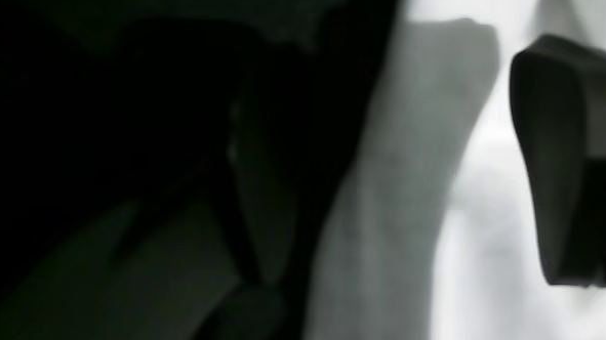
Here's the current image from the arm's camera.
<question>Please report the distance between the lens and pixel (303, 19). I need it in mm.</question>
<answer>124 mm</answer>
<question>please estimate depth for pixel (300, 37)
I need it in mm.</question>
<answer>124 mm</answer>
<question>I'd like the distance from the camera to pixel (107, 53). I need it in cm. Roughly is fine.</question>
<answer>12 cm</answer>
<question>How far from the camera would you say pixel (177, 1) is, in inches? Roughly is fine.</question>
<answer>5 in</answer>
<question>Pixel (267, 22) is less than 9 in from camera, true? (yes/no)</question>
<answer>yes</answer>
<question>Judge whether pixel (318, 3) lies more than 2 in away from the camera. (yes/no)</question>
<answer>yes</answer>
